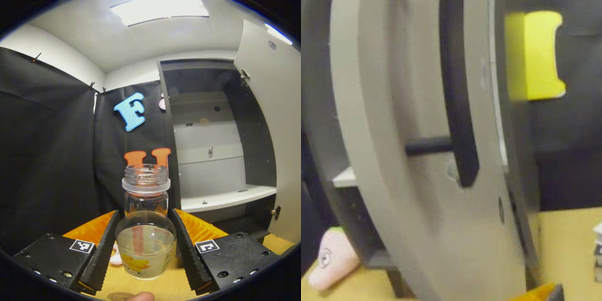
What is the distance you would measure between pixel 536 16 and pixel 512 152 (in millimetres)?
570

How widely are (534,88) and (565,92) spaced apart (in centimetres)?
9.3

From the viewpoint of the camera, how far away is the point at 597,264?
1.878 feet

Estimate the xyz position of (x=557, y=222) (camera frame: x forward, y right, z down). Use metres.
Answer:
(0.807, 0.271, 0.217)

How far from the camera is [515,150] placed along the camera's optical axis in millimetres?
493

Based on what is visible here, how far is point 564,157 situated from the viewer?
0.922 m

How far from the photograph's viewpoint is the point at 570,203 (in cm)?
96.0

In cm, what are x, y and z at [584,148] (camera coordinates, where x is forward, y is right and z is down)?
(89.6, 39.1, -0.7)

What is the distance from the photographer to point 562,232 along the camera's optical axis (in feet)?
2.487

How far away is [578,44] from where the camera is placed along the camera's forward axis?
32.58 inches

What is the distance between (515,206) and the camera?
53.0 cm

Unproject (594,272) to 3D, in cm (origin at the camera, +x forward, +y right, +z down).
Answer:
(57.2, 26.8, 28.5)

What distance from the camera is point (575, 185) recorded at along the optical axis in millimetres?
939

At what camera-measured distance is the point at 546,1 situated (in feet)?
2.727
